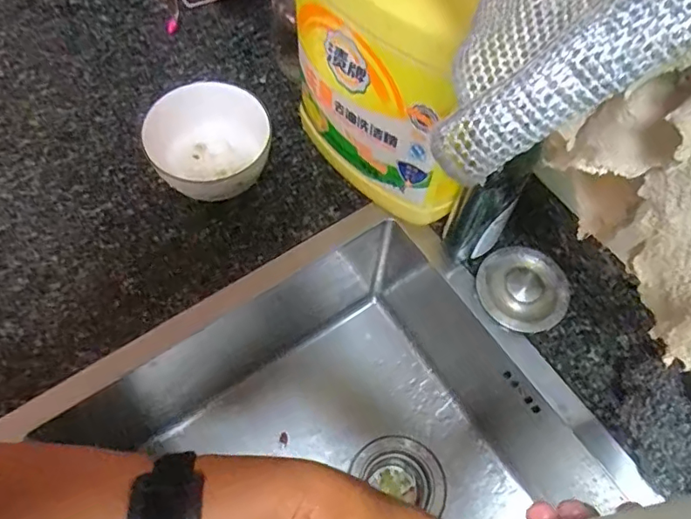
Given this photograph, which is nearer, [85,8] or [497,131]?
[497,131]

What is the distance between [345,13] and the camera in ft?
1.300

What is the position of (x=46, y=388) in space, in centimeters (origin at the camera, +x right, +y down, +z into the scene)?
(-25.1, 10.8, 46.8)

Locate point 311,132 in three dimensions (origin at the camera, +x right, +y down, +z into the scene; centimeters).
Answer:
(-3.3, -12.6, 55.2)

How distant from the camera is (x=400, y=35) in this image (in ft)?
1.221

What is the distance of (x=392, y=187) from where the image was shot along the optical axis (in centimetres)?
50.6

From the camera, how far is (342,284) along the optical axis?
0.625 meters

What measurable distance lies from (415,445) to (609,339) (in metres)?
0.258

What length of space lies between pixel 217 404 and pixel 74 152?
32.4cm

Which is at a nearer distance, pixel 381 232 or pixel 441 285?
pixel 381 232

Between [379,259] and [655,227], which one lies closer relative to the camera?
[655,227]

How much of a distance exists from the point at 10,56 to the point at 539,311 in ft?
2.068

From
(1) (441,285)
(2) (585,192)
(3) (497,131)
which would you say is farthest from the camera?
(1) (441,285)

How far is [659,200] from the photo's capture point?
0.664 feet

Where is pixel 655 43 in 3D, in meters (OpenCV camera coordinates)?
(0.079, -0.055, 0.142)

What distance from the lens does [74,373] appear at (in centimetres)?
47.6

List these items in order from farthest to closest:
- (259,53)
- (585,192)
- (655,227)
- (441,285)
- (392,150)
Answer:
(441,285) > (259,53) > (392,150) > (585,192) > (655,227)

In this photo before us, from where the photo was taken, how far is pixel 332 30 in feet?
1.368

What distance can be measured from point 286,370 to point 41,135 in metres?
0.382

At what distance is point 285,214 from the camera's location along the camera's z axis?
0.551 m

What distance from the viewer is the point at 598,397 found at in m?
0.477

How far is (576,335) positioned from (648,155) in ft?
1.125

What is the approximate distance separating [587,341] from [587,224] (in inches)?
9.89
